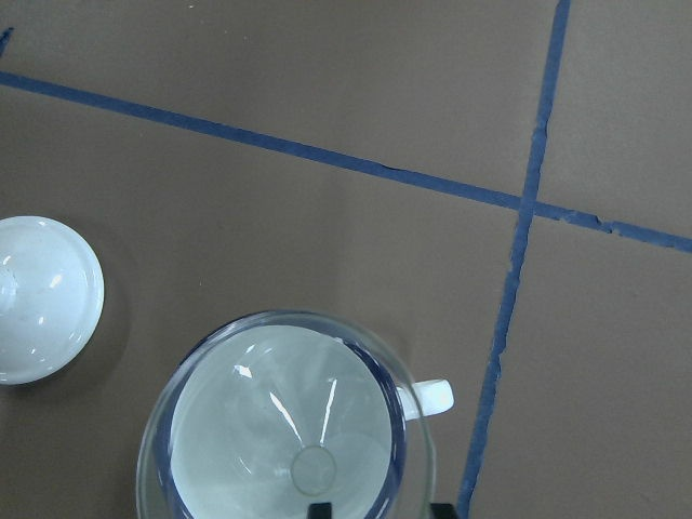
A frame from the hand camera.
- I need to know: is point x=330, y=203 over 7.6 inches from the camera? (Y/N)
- Y
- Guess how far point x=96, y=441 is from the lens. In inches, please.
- about 12.4 inches
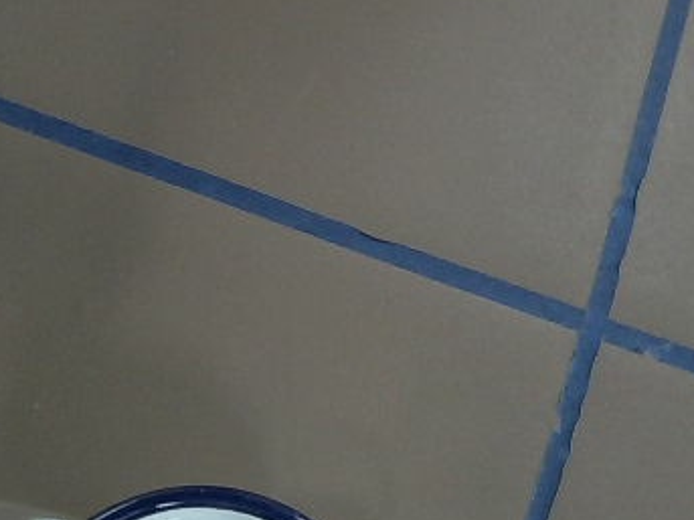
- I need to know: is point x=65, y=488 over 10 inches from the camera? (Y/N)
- Y
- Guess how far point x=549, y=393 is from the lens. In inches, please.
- about 15.1 inches
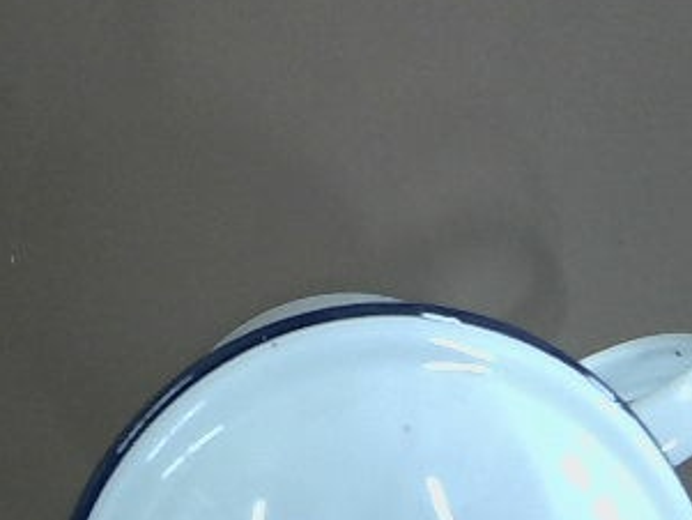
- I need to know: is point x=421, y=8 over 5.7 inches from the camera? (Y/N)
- Y
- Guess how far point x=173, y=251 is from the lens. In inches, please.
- about 10.8 inches
